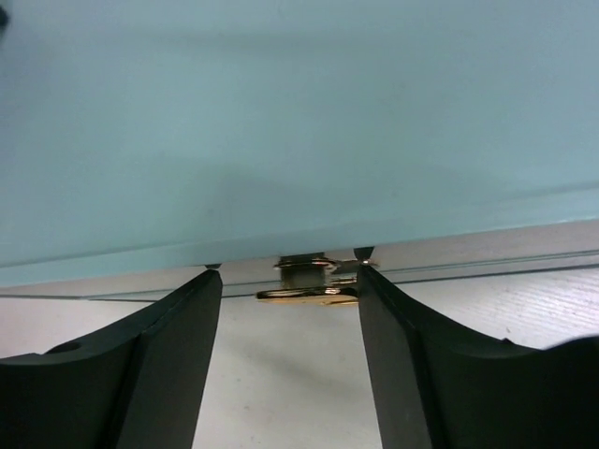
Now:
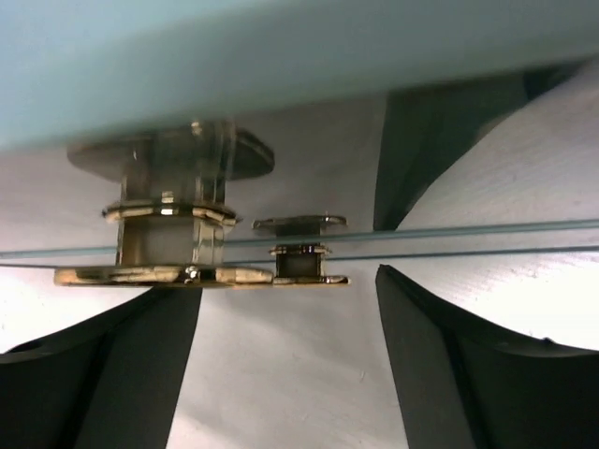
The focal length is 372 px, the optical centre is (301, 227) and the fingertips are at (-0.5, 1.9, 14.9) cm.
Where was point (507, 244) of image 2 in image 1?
[487, 271]
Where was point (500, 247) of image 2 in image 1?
[482, 272]
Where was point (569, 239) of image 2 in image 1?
[529, 266]
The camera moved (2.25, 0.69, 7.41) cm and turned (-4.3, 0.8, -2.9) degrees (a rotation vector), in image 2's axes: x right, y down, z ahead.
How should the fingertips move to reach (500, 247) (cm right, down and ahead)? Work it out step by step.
Same point in image 1: (482, 272)
Lens distortion: small
With the camera's turn undone = (482, 272) rotated by (4.3, -0.8, 2.9) degrees = (473, 253)
Shift in x = 473 − 500 = -27 px
Pixels from centre = 473 − 301 = 172 px
Depth = (focal length × move right − pixels from centre × move ahead) / shift = (372 × 2.25 − 172 × 7.41) / (-27) = (837 − 1274.52) / (-27) = -437.52 / (-27) = 16.2 cm
Right of the camera = (x − centre x) × depth / focal length = (500 − 301) × 16.2 / 372 = 8.7 cm
Down from the camera = (y − centre y) × depth / focal length = (247 − 227) × 16.2 / 372 = 0.9 cm
Offset = (right, down, depth) − fingertips = (8.7, 0.9, 16.2) − (-0.5, 1.9, 14.9) = (9.2, -1.0, 1.3) cm
Between the fingers? no
